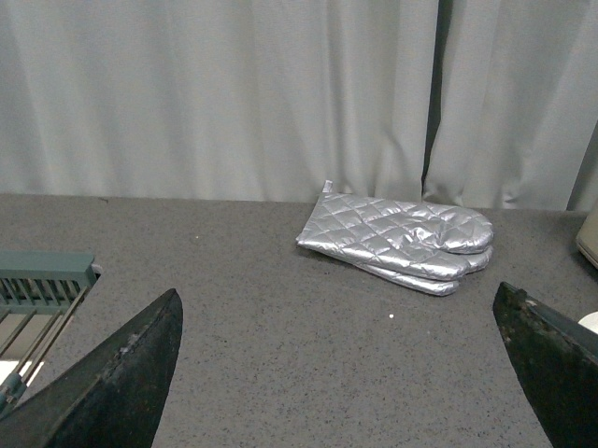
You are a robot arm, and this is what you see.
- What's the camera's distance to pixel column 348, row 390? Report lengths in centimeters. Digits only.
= 36.6
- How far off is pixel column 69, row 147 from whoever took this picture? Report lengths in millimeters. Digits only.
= 619
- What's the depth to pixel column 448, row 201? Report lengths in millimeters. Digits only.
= 647
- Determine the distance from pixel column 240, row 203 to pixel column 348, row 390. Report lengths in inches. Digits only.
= 15.2
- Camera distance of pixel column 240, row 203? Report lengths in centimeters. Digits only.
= 65.5
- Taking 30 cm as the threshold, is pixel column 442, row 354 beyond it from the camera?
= Yes
